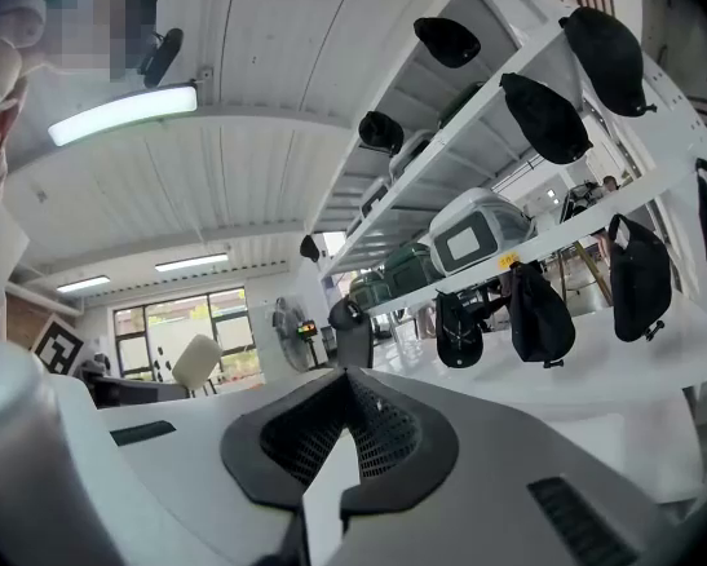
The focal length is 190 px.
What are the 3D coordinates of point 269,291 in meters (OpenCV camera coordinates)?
(-1.964, 0.206, 4.362)

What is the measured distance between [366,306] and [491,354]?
0.77m

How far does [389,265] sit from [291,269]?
4.04 metres

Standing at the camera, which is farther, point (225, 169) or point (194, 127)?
point (225, 169)

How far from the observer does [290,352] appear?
138.06 inches

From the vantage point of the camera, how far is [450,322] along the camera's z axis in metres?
0.58

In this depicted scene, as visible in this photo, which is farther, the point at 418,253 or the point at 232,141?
the point at 232,141

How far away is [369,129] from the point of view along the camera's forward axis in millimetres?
684

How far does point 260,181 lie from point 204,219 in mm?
1075

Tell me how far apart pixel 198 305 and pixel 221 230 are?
235.0 centimetres

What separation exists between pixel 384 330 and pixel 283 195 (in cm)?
331.7

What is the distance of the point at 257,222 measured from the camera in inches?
117.30

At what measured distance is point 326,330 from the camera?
432.4cm

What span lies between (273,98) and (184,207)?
183.2cm

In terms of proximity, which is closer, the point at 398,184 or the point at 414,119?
the point at 398,184

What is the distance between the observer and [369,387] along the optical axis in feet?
0.29

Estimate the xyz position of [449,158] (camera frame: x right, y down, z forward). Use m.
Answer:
(0.369, -0.471, 0.630)

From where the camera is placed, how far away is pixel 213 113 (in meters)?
1.03

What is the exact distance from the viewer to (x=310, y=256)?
5.427ft

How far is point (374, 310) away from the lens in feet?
3.39

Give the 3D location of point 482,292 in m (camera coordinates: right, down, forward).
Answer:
(1.056, 0.085, 1.453)

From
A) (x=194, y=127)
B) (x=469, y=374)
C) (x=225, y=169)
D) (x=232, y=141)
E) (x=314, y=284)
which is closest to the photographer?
(x=469, y=374)

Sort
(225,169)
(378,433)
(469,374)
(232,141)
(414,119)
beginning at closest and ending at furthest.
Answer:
1. (378,433)
2. (469,374)
3. (414,119)
4. (232,141)
5. (225,169)
